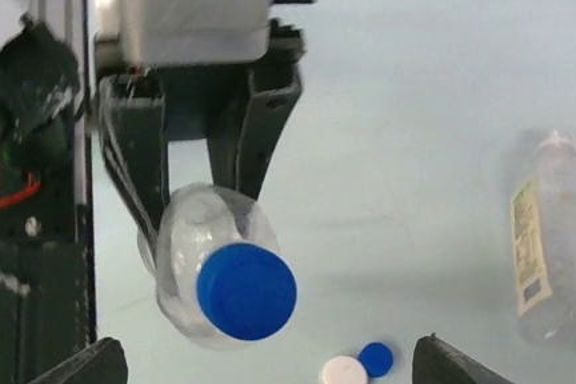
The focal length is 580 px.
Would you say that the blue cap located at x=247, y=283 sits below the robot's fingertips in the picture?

no

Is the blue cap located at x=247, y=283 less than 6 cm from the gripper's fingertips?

yes

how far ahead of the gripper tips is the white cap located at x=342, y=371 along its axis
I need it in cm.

around 17.4 cm

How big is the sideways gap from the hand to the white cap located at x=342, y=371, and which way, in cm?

right 6.3 cm

